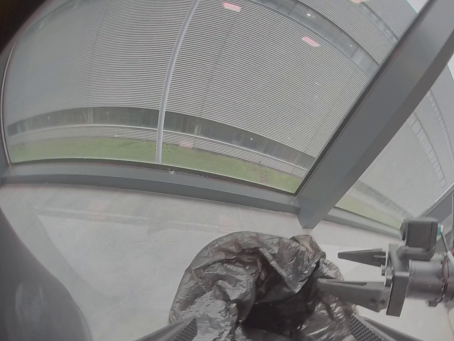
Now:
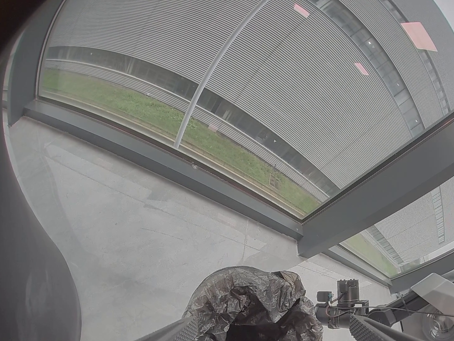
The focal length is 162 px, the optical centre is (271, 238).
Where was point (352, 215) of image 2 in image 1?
[341, 168]
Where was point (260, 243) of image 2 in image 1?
[258, 226]
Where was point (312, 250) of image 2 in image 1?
[313, 218]
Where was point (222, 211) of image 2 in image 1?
[211, 205]
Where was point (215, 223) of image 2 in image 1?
[207, 218]
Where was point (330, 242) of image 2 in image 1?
[327, 206]
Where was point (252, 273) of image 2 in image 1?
moved
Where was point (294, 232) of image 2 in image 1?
[290, 206]
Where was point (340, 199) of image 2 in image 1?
[324, 159]
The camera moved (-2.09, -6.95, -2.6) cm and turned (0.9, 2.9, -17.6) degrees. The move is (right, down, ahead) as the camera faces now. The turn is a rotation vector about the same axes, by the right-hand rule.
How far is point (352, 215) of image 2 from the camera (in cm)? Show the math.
Match in image 1: (341, 168)
Lens distortion: too large to triangulate
Depth by eye ≈ 55.0 cm
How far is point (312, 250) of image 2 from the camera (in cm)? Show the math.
Match in image 1: (313, 218)
Lens distortion: small
With the camera's turn undone = (313, 218) rotated by (-0.9, -2.9, 17.6) degrees = (308, 233)
Disparity in y = 233 − 250 = -17 px
Pixels from centre = 233 − 238 = -5 px
Depth = (focal length × move down − pixels from centre × move ahead) / disparity = (162 × (-6.95) − (-5) × (-2.6)) / (-17) = (-1125.9 − 13) / (-17) = -1138.9 / (-17) = 67.0 cm
